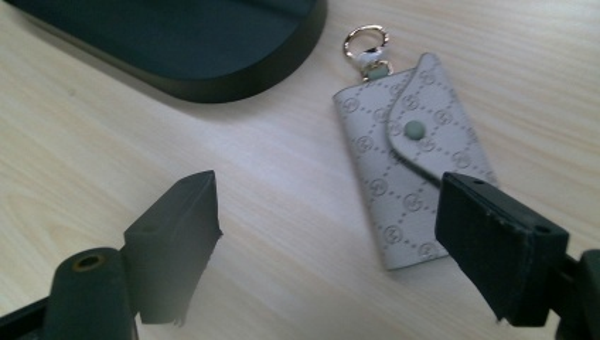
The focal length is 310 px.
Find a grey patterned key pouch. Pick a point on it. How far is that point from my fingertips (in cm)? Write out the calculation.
Where the fingertips would meet: pixel (323, 187), depth ≈ 11.2 cm
Grey patterned key pouch: pixel (411, 136), depth ≈ 15.4 cm
Forward = object depth - fingertip depth = 15.4 - 11.2 = 4.2 cm
Right of the fingertips ≈ 4.7 cm
Down from the fingertips ≈ -2.3 cm
Distance = sqrt(forward^2 + right^2 + down^2) = sqrt(4.2^2 + 4.7^2 + (-2.3)^2) = 6.7 cm
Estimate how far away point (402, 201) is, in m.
0.152
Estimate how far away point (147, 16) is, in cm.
23.4
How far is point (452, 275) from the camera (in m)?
0.159
